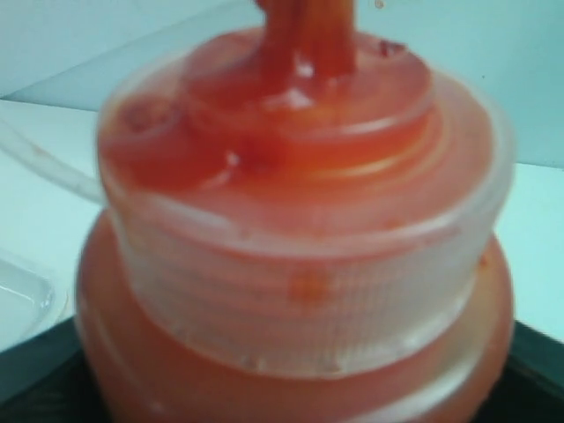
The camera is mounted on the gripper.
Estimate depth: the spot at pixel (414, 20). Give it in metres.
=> 0.325 metres.
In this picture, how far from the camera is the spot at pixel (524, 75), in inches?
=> 13.1 inches.
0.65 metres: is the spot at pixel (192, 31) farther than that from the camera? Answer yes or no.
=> No.
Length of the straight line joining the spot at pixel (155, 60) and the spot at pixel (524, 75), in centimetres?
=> 30.6 centimetres.
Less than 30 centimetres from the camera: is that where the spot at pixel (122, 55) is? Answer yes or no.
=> No.
